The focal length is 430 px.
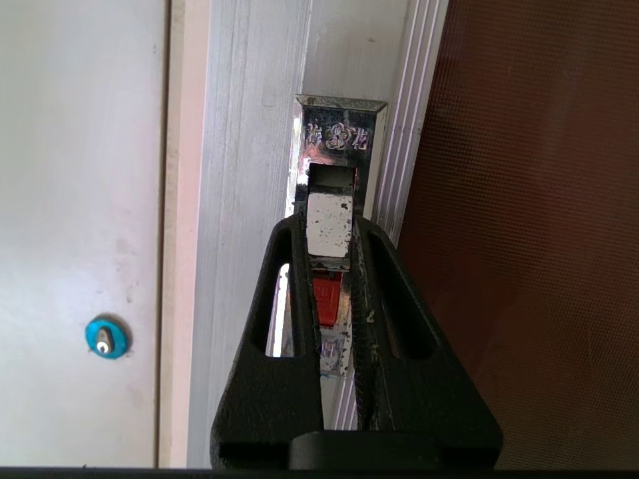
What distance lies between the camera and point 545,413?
345mm

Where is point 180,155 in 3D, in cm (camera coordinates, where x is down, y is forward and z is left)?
(-7.2, 36.6, 11.9)

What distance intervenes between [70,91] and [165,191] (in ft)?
0.386

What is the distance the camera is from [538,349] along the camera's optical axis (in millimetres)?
329

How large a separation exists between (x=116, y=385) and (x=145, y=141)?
26.8 centimetres

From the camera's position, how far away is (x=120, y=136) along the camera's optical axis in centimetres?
37.1

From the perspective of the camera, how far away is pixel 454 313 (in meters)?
0.327

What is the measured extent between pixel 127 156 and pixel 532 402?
1.285ft

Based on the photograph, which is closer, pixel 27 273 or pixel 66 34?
pixel 66 34

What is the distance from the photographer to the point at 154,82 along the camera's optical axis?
0.351 metres

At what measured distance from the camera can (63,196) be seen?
39.5cm

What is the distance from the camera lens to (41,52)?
13.98 inches

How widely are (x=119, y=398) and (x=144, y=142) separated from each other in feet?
0.929

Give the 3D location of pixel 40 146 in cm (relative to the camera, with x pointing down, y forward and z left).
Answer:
(-8.6, 38.3, 25.7)

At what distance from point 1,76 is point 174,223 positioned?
200 mm

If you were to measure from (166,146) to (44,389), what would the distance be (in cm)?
32.4

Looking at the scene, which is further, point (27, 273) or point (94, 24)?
point (27, 273)

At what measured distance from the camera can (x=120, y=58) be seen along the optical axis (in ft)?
1.143

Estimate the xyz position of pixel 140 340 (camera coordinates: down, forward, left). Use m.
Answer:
(0.104, 0.434, 0.183)

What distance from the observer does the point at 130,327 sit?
43.0 centimetres

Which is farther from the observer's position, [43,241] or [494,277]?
[43,241]
